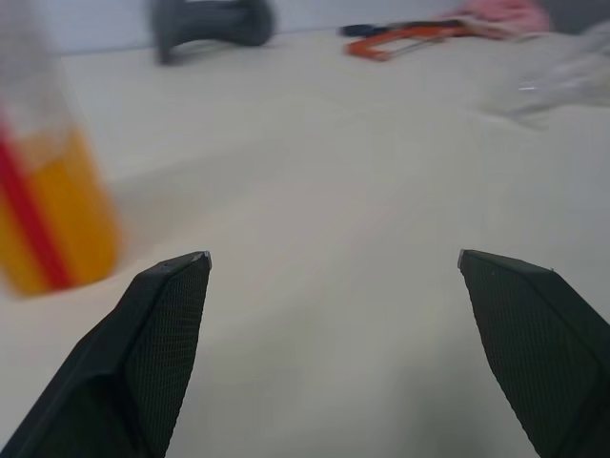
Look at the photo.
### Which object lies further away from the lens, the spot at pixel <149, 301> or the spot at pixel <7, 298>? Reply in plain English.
It would be the spot at pixel <7, 298>.

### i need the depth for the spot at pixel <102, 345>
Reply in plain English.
Depth: 6.1 cm.

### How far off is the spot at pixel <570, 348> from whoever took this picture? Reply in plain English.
Looks like 6.2 cm.

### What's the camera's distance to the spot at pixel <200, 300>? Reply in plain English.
The depth is 9.5 cm.

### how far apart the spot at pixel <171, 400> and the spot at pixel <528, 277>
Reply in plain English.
My estimate is 7.5 cm.

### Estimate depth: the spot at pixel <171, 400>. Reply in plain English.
Close to 7.3 cm.

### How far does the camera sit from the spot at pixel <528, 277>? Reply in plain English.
Maybe 7.5 cm.

